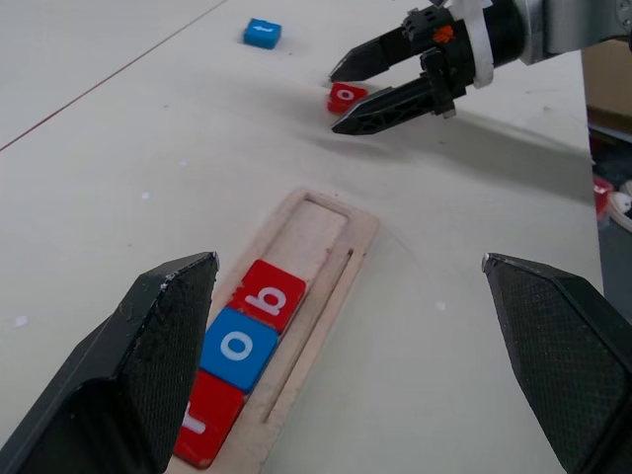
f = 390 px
[request] Would you say pixel (550, 414) lies more than 3 cm from where the camera is? Return JSON.
[reply] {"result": true}
[request] Estimate the real-world distance between pixel (525, 182) and the tray at pixel (325, 223). [cm] Return JSON.
[reply] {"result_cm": 16.9}
[request] distance camera pixel (525, 182)
[cm] Return JSON.
[reply] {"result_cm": 29.7}
[request] camera to the tray at pixel (325, 223) distance pls
[cm] Return JSON.
[reply] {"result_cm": 24.0}
[request] Of pixel (140, 431) and pixel (430, 97), which one is farther from the camera? Return JSON.
[reply] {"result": "pixel (430, 97)"}
